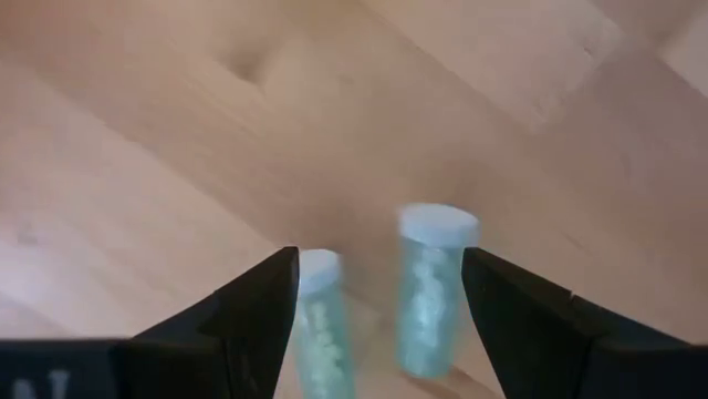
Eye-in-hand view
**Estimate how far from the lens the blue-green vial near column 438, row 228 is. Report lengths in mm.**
Approximately 138 millimeters.

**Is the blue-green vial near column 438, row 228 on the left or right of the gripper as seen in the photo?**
Right.

